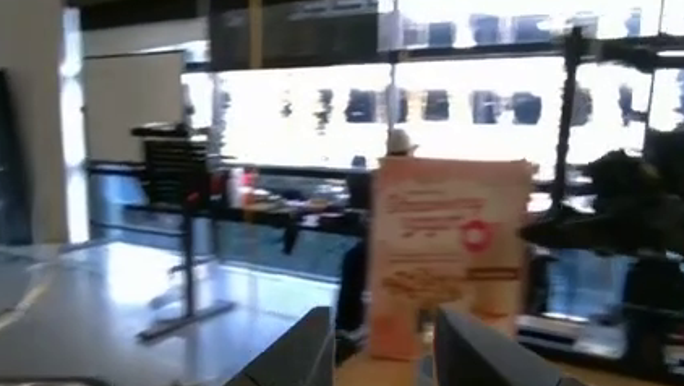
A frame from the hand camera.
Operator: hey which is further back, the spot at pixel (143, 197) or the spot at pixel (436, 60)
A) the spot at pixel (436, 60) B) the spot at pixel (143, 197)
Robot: A)
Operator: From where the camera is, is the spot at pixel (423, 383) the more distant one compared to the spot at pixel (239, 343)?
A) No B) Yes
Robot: A)
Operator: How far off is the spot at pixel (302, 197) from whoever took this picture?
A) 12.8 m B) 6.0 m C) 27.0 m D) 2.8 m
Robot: D)
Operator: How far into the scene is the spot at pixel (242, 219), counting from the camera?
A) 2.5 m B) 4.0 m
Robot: A)
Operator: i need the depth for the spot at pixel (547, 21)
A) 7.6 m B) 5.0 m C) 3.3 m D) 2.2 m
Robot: C)
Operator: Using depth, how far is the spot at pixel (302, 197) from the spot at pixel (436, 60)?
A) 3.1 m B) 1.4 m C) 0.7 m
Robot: B)
